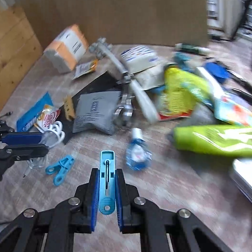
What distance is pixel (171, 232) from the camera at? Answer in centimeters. Approx. 6.4 centimeters.
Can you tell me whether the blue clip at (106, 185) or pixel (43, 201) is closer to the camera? The blue clip at (106, 185).
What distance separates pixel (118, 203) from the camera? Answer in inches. Approx. 3.1 inches.
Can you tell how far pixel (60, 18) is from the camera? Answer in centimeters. Approx. 31.7 centimeters.
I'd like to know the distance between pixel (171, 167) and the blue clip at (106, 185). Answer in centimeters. Approx. 10.5 centimeters.
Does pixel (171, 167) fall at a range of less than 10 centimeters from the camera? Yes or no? No.
